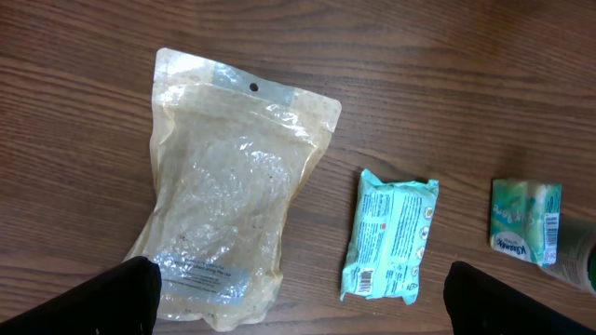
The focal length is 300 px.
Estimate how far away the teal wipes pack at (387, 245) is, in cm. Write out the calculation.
True size ~ 11.5 cm
Edges: (378, 297), (399, 182)
Size in pixels = sqrt((399 - 378)**2 + (297 - 182)**2) = 117 px
Depth = focal length * true size / size in pixels = 300 * 11.5 / 117 = 29.5 cm
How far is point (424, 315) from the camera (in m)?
0.32
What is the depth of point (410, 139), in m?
0.30
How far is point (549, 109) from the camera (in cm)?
31.9
